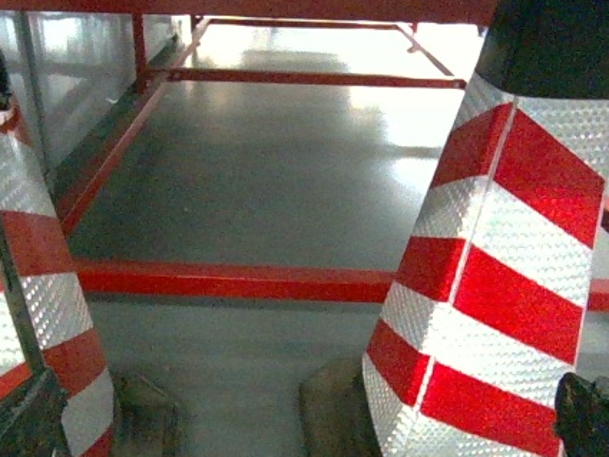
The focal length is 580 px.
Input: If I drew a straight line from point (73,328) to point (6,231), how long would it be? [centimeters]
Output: I get 15.7 cm.
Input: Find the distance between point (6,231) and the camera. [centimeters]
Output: Estimated at 43.4 cm.
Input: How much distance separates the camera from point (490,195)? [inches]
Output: Around 20.8 in.
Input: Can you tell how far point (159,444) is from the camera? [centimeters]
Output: About 69.5 cm from the camera.
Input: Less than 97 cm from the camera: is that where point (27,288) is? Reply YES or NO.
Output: YES
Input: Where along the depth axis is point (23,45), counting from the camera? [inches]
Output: About 46.7 in from the camera.
